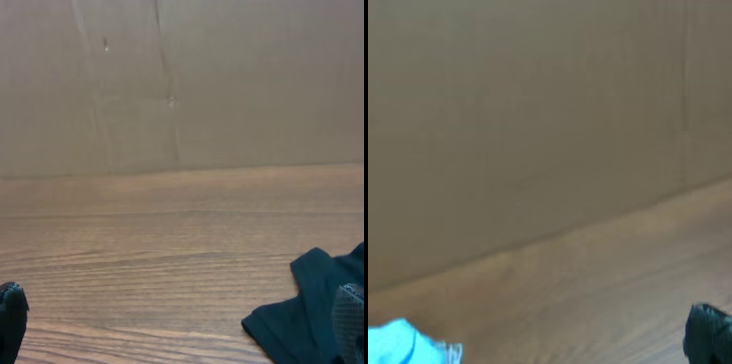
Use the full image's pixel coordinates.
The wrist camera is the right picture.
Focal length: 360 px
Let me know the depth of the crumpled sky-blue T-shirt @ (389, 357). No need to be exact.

19 inches

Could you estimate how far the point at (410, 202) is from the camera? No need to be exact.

26 inches

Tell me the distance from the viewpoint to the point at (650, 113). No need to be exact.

27 inches

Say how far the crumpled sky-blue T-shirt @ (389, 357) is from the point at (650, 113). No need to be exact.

23 inches

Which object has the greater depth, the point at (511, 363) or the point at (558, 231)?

the point at (558, 231)

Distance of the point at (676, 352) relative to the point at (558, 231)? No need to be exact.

13 inches

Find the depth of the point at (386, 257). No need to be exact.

28 inches

